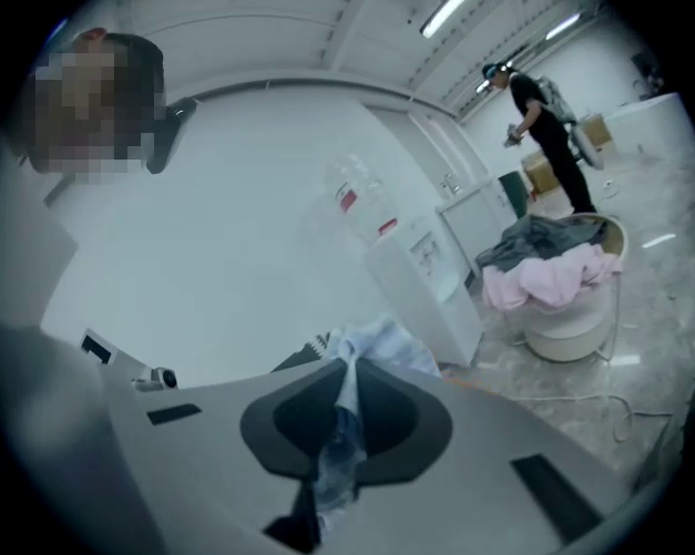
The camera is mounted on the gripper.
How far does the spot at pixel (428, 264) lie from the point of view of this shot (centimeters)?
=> 72.5 centimeters or so.
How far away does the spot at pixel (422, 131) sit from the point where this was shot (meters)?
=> It's roughly 2.189 meters from the lens.
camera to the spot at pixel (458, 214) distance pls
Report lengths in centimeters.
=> The spot at pixel (458, 214) sits about 127.1 centimeters away.
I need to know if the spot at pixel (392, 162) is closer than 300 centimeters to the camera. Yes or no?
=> yes
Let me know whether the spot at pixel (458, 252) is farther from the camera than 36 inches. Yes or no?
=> yes
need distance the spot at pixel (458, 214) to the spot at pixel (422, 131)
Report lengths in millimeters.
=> Roughly 2197 millimeters in a straight line.
